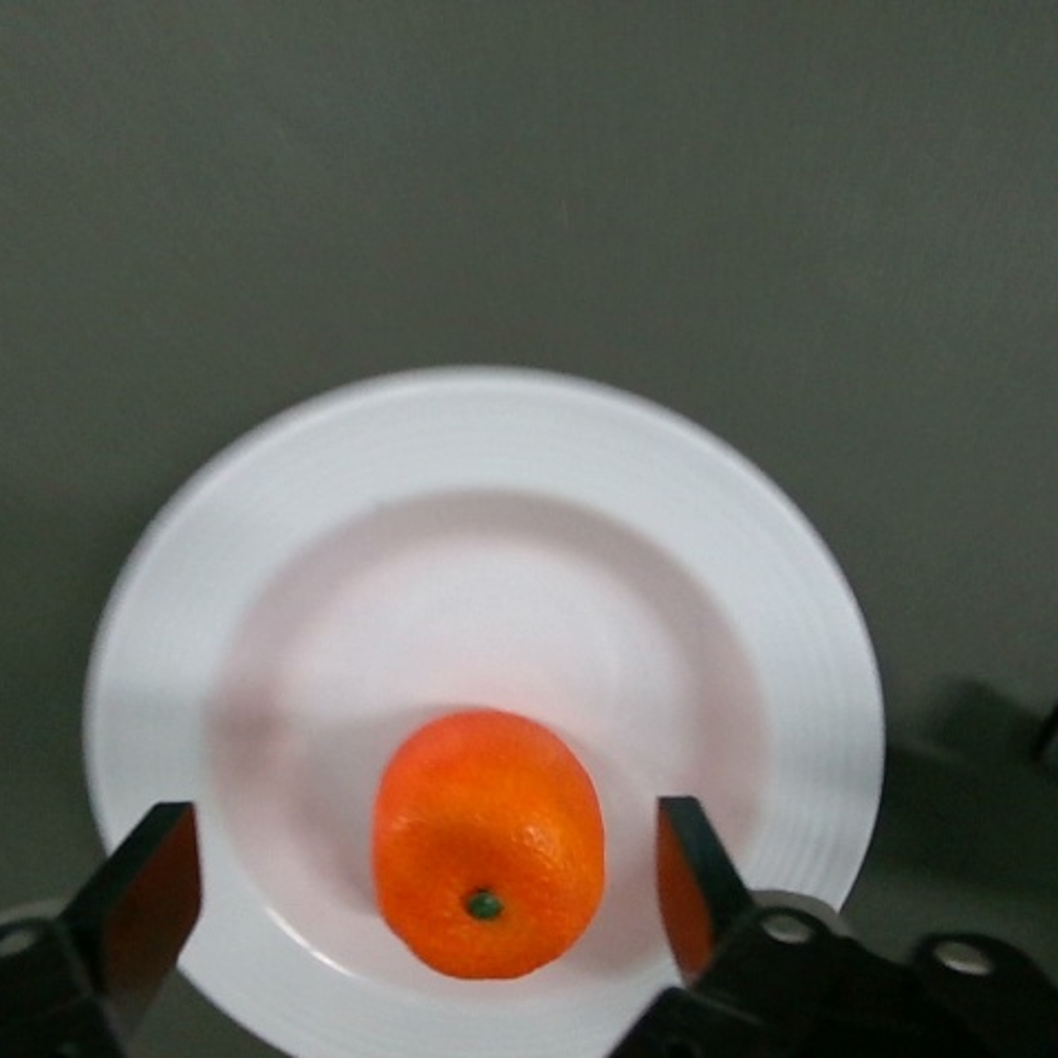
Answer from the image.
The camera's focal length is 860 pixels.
[request] gripper aperture needed for the orange @ (486, 827)?
a. 5.9 cm b. 1.7 cm c. 3.2 cm
[reply] a
[request] Estimate how far from the lens the plate @ (422, 545) is.
a. 75.8 cm b. 24.1 cm c. 42.8 cm d. 134.3 cm
[reply] b
[request] depth of the orange @ (486, 827)
a. 5.7 cm b. 39.8 cm c. 20.8 cm d. 10.9 cm
[reply] c
